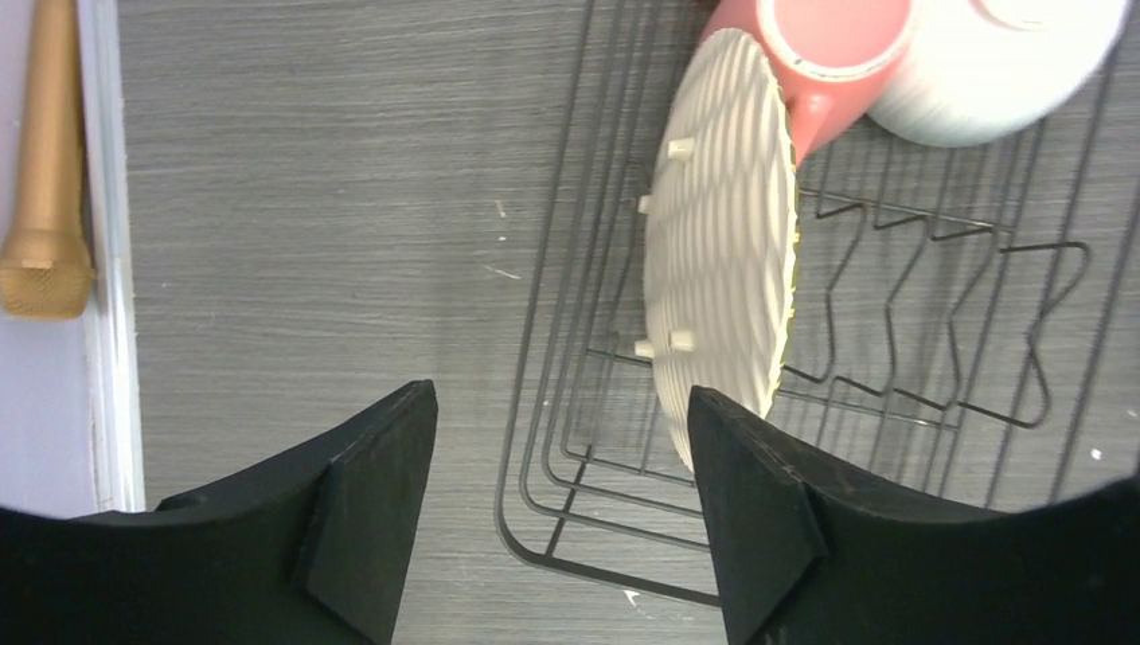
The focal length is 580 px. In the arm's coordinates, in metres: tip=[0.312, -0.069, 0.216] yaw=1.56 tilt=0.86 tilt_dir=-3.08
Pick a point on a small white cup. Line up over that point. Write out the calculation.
Small white cup: pixel (1003, 54)
Where the gripper would land: (591, 349)
Error right in the picture ≈ 0.177 m
Error up in the picture ≈ 0.130 m
Picture right, in the arm's axes = (cos(yaw), sin(yaw)) = (cos(1.56), sin(1.56)) = (0.011, 1.000)
Picture up, in the arm's axes = (-sin(yaw), cos(yaw)) = (-1.000, 0.011)
Move = error right * picture right + error up * picture up = 0.177 * (0.011, 1.000) + 0.130 * (-1.000, 0.011) = (-0.128, 0.178) m
Goal = tip + move = (0.312, -0.069) + (-0.128, 0.178) = (0.184, 0.109) m
Length of the move = sqrt((-0.128)^2 + 0.178^2) = 0.219 m
Lined up before moving (within 0.02 m)? 0.219 >= 0.02, so no
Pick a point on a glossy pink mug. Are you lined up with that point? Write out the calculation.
Glossy pink mug: pixel (832, 40)
Where the gripper would land: (591, 349)
Error right in the picture ≈ 0.092 m
Error up in the picture ≈ 0.118 m
Picture right, in the arm's axes = (cos(yaw), sin(yaw)) = (cos(1.56), sin(1.56)) = (0.011, 1.000)
Picture up, in the arm's axes = (-sin(yaw), cos(yaw)) = (-1.000, 0.011)
Move = error right * picture right + error up * picture up = 0.092 * (0.011, 1.000) + 0.118 * (-1.000, 0.011) = (-0.117, 0.093) m
Goal = tip + move = (0.312, -0.069) + (-0.117, 0.093) = (0.195, 0.024) m
Length of the move = sqrt((-0.117)^2 + 0.093^2) = 0.149 m
Lined up (within 0.02 m)? 0.149 >= 0.02, so no
